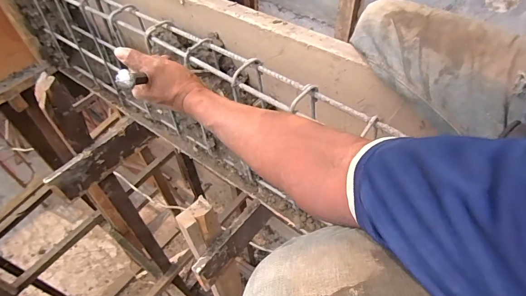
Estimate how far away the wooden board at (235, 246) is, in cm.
91.6
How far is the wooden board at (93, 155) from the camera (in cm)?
113.0
